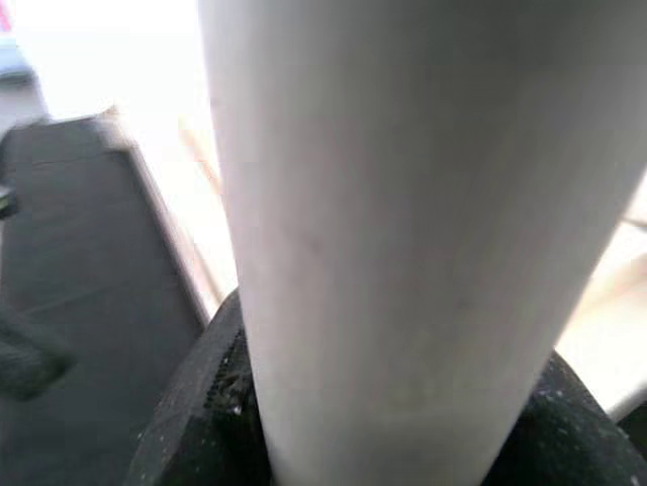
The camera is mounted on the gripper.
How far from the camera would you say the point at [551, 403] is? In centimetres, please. Approximately 6.0 cm
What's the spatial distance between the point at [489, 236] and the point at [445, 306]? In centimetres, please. Approximately 1.0 cm
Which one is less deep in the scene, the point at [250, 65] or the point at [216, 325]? The point at [250, 65]
